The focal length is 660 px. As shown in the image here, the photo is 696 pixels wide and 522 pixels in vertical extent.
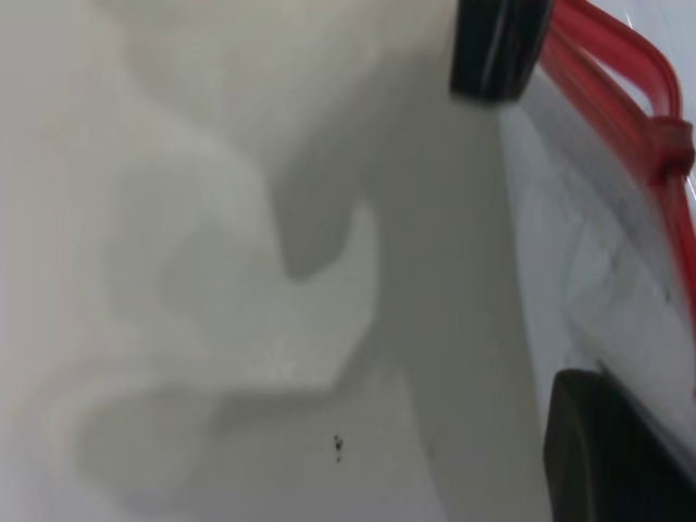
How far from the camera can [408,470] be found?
210 mm

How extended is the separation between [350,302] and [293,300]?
0.02 m

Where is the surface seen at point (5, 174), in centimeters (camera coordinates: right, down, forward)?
(-11.0, -3.0, 21.1)

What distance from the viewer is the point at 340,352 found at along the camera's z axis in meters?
0.21

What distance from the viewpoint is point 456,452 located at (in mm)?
215

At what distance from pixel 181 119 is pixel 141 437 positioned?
104 mm

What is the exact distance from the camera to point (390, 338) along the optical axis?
21.9 centimetres

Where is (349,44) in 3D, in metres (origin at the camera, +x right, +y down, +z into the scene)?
(-0.002, -0.082, 0.243)

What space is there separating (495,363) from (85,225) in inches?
5.53

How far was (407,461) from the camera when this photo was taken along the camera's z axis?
0.692ft

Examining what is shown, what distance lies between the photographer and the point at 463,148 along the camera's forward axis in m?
0.24

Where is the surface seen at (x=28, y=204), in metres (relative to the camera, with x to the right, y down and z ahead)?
(-0.102, -0.020, 0.210)

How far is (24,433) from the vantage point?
19.6 centimetres

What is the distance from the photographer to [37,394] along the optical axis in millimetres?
199

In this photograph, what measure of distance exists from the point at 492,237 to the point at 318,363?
3.01 inches

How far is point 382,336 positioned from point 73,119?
123 millimetres

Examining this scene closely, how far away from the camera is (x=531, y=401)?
0.735 feet

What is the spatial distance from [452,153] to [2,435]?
0.17 m
